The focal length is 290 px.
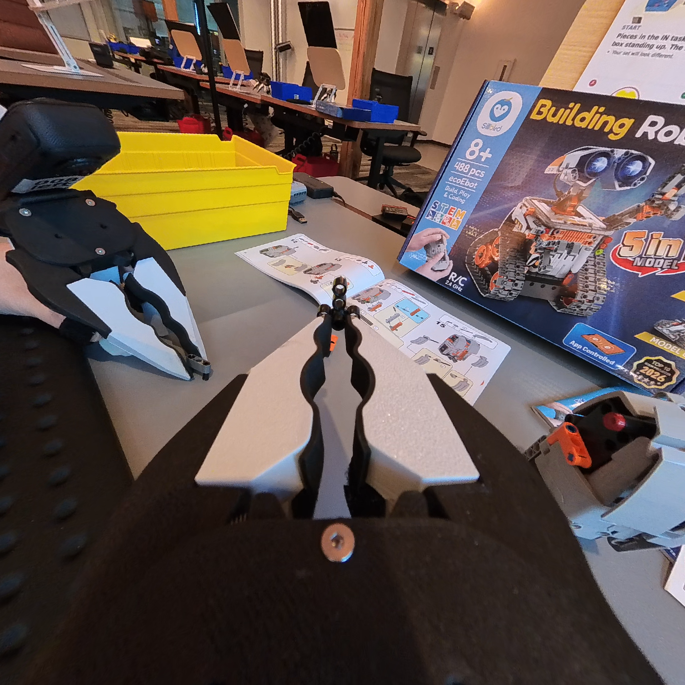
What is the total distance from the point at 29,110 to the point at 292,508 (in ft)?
0.83

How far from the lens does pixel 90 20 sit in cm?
457.9

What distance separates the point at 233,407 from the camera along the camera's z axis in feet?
0.27

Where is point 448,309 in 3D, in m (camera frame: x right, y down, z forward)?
(0.141, -0.044, 0.382)

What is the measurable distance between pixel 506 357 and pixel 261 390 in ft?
1.03

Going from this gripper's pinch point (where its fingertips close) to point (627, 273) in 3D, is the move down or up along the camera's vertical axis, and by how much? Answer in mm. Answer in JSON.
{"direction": "up", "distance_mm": 53}

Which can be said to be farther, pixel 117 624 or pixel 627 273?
pixel 627 273

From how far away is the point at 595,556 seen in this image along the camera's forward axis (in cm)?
18.5

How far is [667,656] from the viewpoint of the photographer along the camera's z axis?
154 millimetres

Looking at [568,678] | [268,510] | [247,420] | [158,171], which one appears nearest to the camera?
[568,678]

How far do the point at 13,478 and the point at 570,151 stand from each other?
510 mm

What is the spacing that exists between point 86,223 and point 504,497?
0.972 feet

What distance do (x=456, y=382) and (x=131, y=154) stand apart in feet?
1.92

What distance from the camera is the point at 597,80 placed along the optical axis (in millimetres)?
330

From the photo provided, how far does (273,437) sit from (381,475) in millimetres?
29

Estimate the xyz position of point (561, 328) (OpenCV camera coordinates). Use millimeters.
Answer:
(235, -15, 308)

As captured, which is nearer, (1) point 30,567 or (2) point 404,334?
(1) point 30,567

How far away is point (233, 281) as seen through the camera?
36.4 centimetres

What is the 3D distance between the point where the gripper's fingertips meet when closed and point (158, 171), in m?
0.33

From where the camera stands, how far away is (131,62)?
14.635 feet

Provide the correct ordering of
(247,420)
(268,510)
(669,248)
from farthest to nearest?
(669,248) > (247,420) > (268,510)

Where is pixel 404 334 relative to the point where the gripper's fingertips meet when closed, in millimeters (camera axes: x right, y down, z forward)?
(72, 4, 170)

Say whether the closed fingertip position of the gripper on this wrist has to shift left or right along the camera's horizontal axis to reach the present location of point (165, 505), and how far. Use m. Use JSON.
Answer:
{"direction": "left", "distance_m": 0.035}

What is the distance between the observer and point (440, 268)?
0.38 m

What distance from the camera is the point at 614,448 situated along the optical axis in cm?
13.6

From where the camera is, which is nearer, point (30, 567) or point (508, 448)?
point (508, 448)

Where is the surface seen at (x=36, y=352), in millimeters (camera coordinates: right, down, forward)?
(-236, 8, 221)
